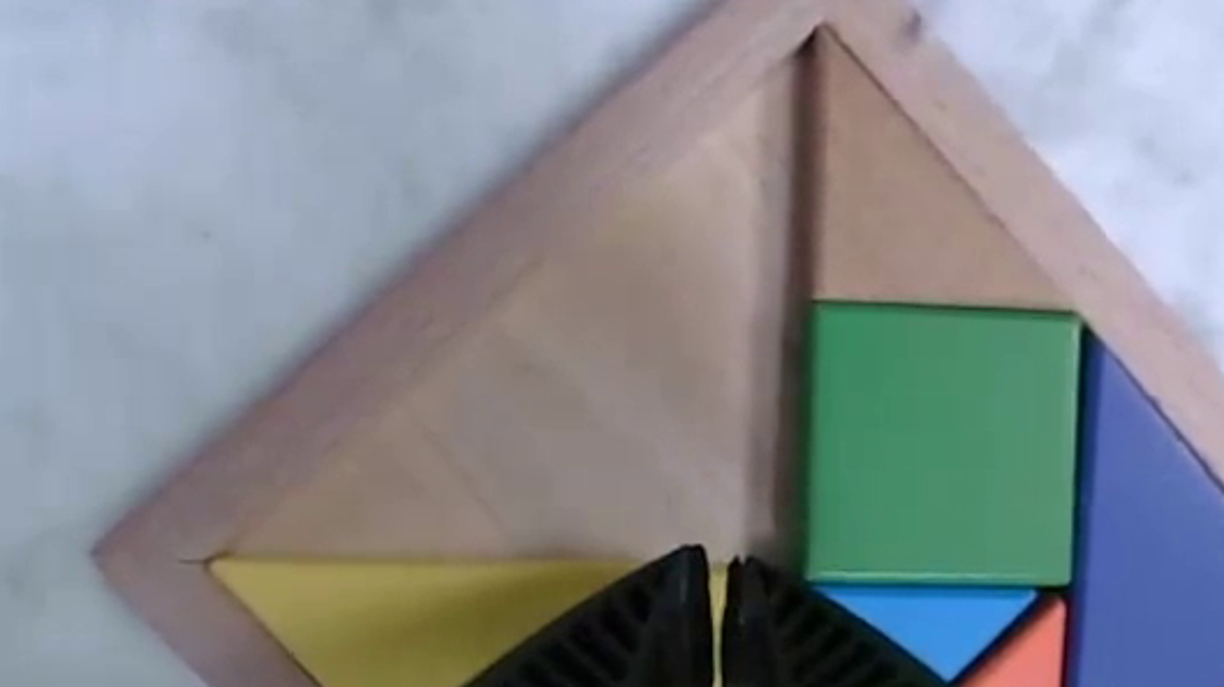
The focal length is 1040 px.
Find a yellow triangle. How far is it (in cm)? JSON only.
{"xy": [392, 630], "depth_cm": 13.1}
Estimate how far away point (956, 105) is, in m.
0.133
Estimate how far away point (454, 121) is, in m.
0.133
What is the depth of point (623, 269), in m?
0.134
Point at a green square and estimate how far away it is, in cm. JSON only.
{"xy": [940, 442], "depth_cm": 13.2}
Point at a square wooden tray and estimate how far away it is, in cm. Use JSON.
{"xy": [482, 262], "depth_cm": 13.2}
